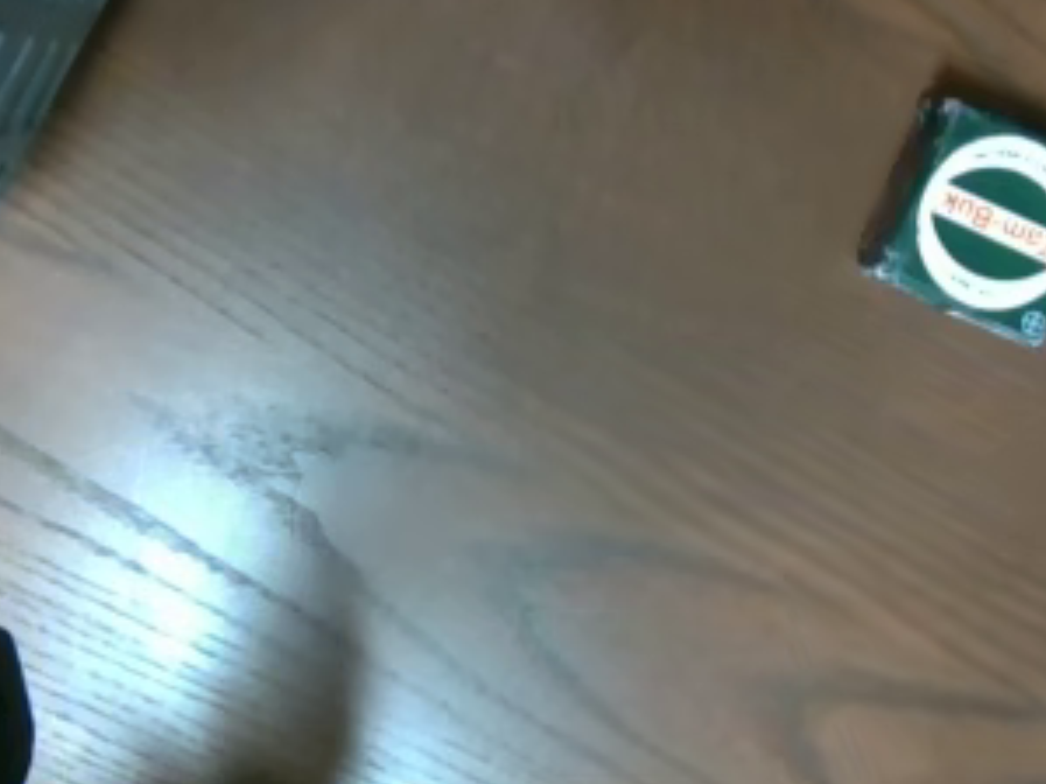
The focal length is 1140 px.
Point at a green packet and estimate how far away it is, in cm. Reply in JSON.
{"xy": [984, 232], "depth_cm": 36.3}
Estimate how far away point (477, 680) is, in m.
0.394
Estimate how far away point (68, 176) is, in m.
0.362
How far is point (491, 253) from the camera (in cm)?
37.6
